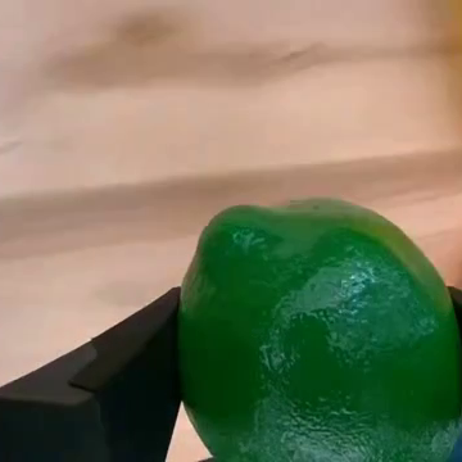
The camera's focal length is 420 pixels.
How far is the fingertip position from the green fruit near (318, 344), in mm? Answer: 37 millimetres
